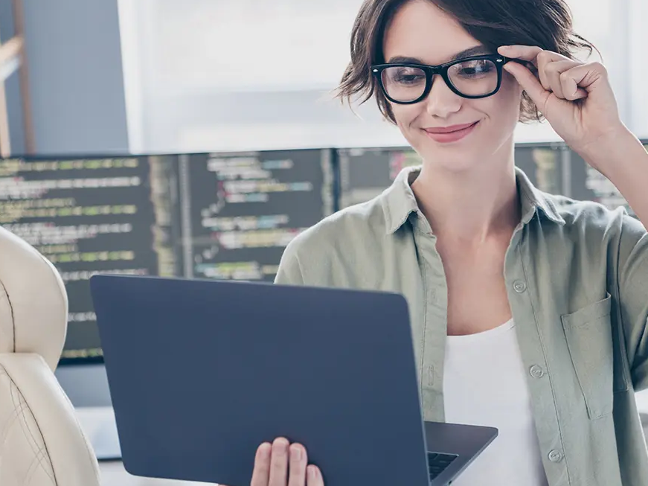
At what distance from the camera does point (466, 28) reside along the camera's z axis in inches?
43.9

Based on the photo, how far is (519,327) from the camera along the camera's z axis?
1171 mm

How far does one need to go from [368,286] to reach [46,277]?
0.37 m

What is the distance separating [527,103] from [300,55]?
7.27 feet

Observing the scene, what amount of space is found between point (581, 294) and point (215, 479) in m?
0.48

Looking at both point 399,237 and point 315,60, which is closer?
point 399,237

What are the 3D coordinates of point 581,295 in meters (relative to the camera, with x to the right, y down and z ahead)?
(0.30, 0.06, 1.20)

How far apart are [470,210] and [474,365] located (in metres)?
0.19

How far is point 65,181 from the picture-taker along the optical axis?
74.9 inches

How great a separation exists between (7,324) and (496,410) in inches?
21.1

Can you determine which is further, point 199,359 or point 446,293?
point 446,293

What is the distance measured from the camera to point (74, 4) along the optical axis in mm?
3124

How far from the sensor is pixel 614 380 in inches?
47.6

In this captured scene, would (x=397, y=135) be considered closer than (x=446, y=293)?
No

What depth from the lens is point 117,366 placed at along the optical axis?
1015mm

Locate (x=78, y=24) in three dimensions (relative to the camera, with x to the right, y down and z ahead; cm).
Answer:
(-73, -66, 314)

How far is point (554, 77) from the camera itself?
3.57 feet

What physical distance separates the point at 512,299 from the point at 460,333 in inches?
2.8

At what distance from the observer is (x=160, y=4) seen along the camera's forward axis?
11.1 ft

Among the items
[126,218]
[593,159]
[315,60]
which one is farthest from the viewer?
[315,60]

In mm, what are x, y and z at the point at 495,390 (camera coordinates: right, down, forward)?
(195, 167, 1168)

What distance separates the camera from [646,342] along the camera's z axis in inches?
46.7

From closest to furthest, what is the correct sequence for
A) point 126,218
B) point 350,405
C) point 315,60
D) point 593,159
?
point 350,405
point 593,159
point 126,218
point 315,60
